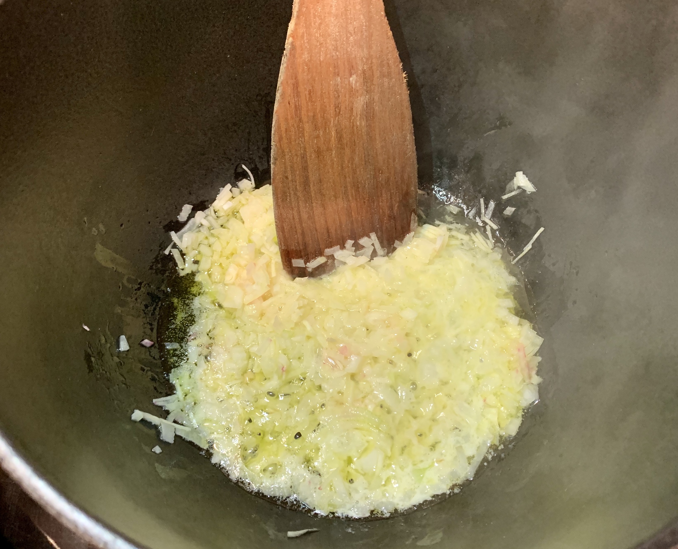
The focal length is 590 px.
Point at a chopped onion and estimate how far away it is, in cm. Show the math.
Location: (342, 350)
Opposite edges: (165, 345), (537, 377)
Size in pixels = √((537 - 165)² + (377 - 345)²) = 373 px
Physical size ≈ 15.5 cm
Distance = focal length · physical size / size in pixels = 590 · 15.5 / 373 = 24.5 cm
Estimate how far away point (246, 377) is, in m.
0.246
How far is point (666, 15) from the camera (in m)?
0.212
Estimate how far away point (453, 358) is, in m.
0.247
